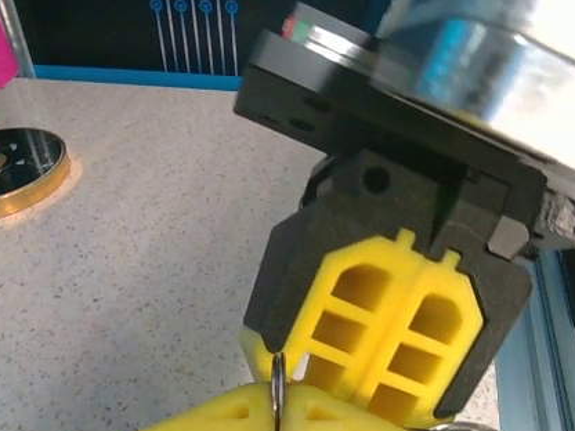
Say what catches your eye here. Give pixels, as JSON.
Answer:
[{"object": "keyring", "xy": [277, 397]}]

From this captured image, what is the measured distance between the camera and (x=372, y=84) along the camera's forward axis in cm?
11.2

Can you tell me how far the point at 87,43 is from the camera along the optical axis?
802mm

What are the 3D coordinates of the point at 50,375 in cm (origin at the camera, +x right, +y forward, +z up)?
(-15.8, 35.1, -10.6)

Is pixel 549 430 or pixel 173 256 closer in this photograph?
pixel 549 430

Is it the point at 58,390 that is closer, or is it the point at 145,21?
the point at 58,390

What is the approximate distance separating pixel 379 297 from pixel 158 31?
73.4 cm

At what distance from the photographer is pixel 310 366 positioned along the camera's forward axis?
12.4 cm

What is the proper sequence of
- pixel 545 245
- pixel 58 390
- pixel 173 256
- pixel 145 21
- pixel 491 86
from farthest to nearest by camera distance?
pixel 145 21 > pixel 173 256 > pixel 58 390 > pixel 545 245 > pixel 491 86

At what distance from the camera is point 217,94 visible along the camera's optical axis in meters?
0.703

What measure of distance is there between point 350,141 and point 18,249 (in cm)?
41.7

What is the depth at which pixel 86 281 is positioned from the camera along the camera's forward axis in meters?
0.423

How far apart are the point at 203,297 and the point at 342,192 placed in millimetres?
308

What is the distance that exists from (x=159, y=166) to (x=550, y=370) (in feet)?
1.314

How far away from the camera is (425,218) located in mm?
117

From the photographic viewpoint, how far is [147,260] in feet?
1.453

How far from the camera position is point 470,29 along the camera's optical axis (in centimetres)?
6.6

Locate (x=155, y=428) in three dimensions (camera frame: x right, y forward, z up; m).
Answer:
(-0.018, 0.074, -0.030)
